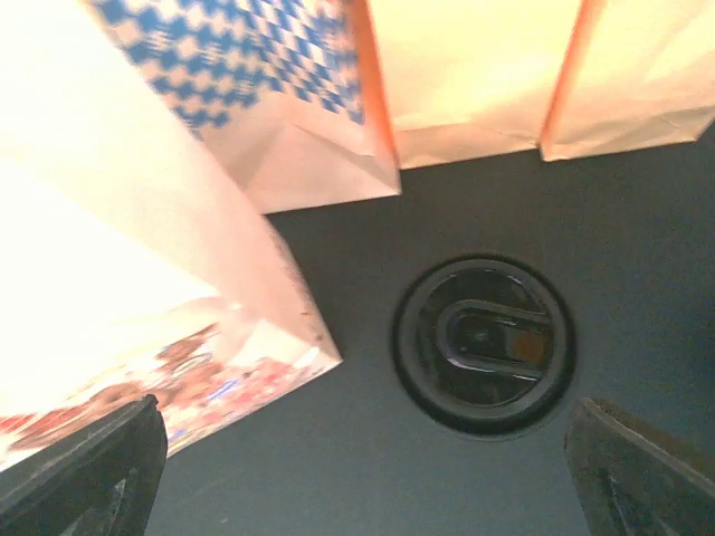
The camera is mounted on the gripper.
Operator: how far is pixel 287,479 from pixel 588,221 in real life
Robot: about 28.7 centimetres
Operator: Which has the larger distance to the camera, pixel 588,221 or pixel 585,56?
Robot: pixel 588,221
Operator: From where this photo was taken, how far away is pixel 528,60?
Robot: about 26.3 centimetres
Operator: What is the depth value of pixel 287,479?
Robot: about 30.7 centimetres
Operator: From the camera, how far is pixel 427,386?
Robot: about 30.8 centimetres
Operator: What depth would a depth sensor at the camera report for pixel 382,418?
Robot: about 30.7 centimetres
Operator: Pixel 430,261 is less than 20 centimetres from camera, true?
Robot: no
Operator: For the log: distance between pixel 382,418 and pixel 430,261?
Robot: about 12.1 centimetres
